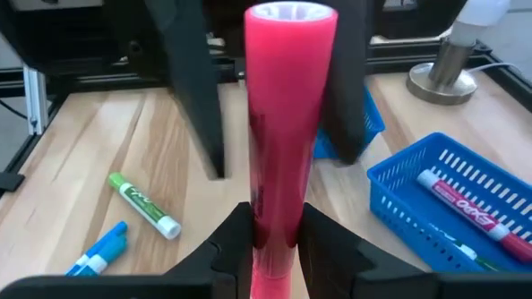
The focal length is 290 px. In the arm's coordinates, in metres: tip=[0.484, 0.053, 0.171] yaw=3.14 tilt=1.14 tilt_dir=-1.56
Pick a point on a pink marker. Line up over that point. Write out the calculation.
Pink marker: at (283, 134)
Spot straight below the gripper: (274, 212)
Error right in the picture ≈ -0.002 m
Error up in the picture ≈ -0.013 m (measured in the arm's xy plane; from this camera angle, the point appears above the landing spot)
Picture right, in the arm's axes = (cos(yaw), sin(yaw)) = (cos(3.14), sin(3.14)) = (-1.000, 0.002)
Picture up, in the arm's axes = (-sin(yaw), cos(yaw)) = (-0.002, -1.000)
Move = error right × picture right + error up × picture up = -0.002 × (-1.000, 0.002) + (-0.013) × (-0.002, -1.000) = (0.002, 0.013) m
Target = tip + move = (0.484, 0.053) + (0.002, 0.013) = (0.486, 0.066) m
Length of the move = √(0.002² + 0.013²) = 0.013 m
Lined up before moving (within 0.02 m)? 0.013 < 0.02, so yes
